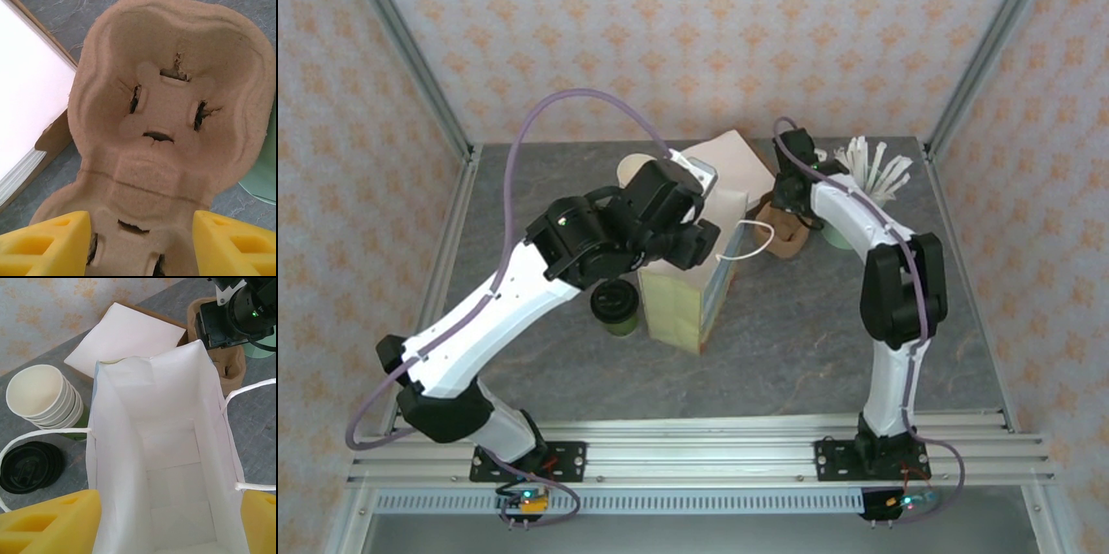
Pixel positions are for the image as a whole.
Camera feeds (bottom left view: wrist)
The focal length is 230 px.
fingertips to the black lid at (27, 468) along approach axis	260 millimeters.
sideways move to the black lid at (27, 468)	266 millimeters left.
